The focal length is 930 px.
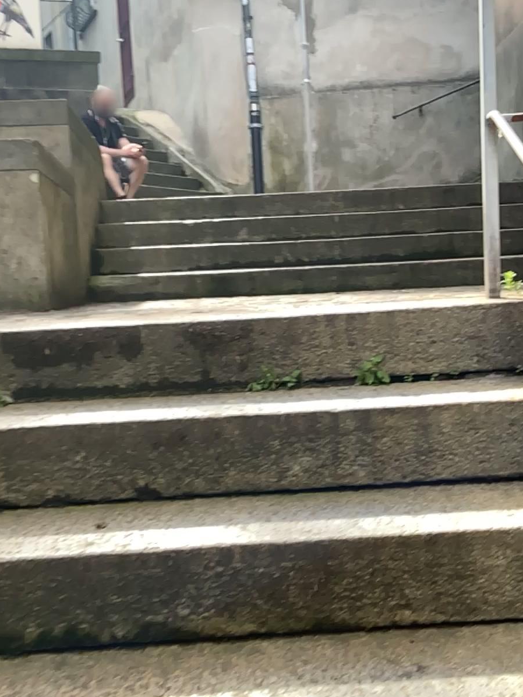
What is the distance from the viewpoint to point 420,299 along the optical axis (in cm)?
226

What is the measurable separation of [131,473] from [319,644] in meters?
0.56

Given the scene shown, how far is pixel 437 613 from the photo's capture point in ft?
5.17

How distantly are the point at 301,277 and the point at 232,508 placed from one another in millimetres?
3129

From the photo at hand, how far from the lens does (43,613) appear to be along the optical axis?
1.59m

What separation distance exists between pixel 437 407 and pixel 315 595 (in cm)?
50

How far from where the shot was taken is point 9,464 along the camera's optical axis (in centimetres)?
189

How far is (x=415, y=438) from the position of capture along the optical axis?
1879mm

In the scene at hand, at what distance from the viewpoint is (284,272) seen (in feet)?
15.9

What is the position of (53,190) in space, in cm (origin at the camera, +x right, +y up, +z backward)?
(-83, 63, -373)

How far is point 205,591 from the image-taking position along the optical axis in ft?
5.18

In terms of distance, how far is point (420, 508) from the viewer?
5.60 feet

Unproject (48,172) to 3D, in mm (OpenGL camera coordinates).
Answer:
(-856, 710, -3781)

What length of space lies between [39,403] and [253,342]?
0.50 metres

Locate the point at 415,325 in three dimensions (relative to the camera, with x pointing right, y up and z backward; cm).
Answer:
(36, 5, -218)

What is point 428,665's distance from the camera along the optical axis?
1.43 m
